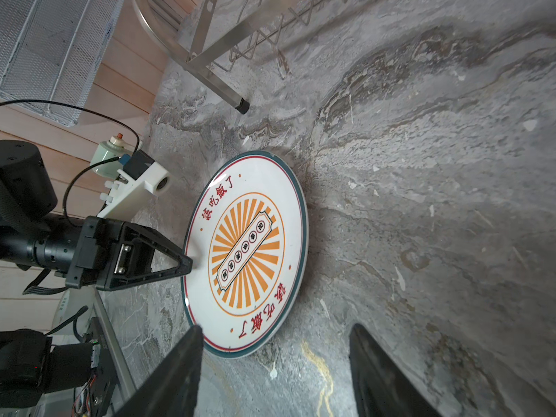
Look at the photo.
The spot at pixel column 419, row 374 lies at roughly 4.9 inches from the camera.
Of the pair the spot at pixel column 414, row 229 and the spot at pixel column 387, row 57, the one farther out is the spot at pixel column 387, row 57.
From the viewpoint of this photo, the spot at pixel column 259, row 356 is 7.7 inches away.
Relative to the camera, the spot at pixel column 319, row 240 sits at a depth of 7.2 inches.
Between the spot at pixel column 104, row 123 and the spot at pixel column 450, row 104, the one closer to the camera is the spot at pixel column 450, row 104.
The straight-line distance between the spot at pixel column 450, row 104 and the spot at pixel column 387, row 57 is 2.6 inches.
